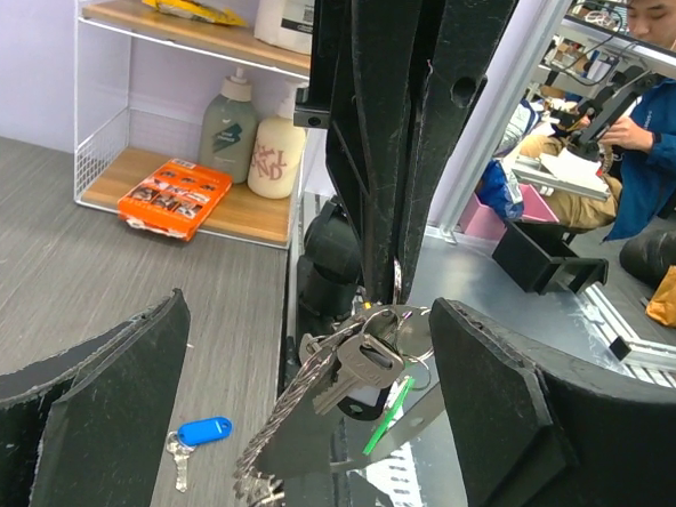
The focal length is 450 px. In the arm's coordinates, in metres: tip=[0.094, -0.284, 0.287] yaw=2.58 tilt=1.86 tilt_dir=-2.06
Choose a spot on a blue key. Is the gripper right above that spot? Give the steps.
Blue key: pixel (200, 431)
Going straight down, the gripper lands: below the picture
Error right in the picture: about -0.038 m
Error up in the picture: about 0.130 m
Picture right, in the arm's axes = (cos(yaw), sin(yaw)) = (cos(2.58), sin(2.58)) = (-0.846, 0.533)
Picture up, in the arm's axes = (-sin(yaw), cos(yaw)) = (-0.533, -0.846)
Move = error right * picture right + error up * picture up = -0.038 * (-0.846, 0.533) + 0.130 * (-0.533, -0.846) = (-0.037, -0.130) m
Goal = tip + move = (0.094, -0.284) + (-0.037, -0.130) = (0.057, -0.414) m
Distance to move = sqrt((-0.037)^2 + (-0.130)^2) = 0.135 m
Lined up (within 0.02 m)? 0.135 >= 0.02, so no
